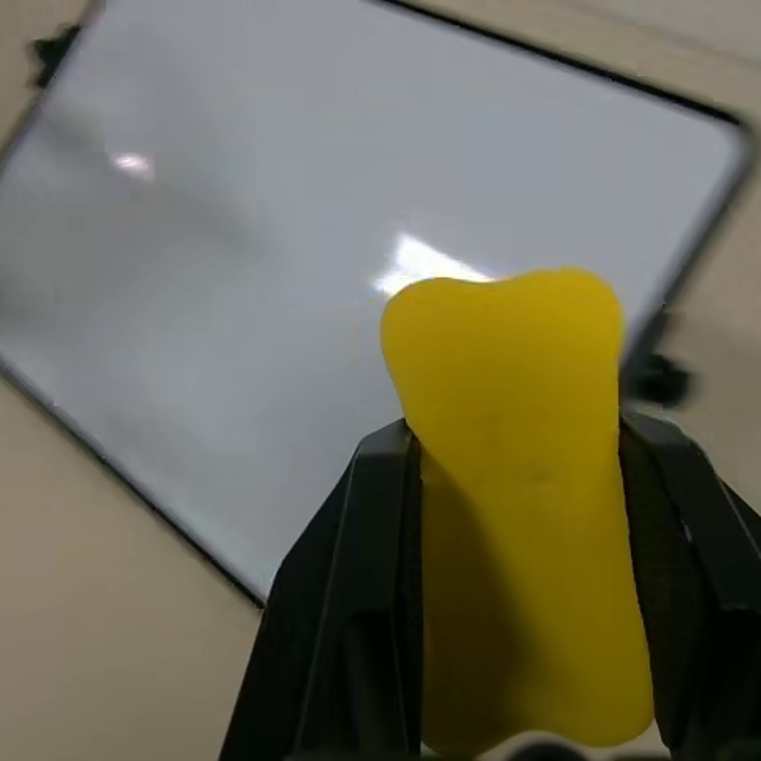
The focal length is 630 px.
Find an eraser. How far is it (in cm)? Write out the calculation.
Pixel: (511, 460)
Opposite edges: (498, 281), (533, 730)
Span in pixels = √((533 - 498)² + (730 - 281)²) = 450 px
Real span ≈ 6.3 cm
Distance from the camera = focal length · real span / span in pixels = 630 · 6.3 / 450 = 8.8 cm
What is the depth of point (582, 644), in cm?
8.3
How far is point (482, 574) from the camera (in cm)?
8.6
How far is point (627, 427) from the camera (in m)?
0.089
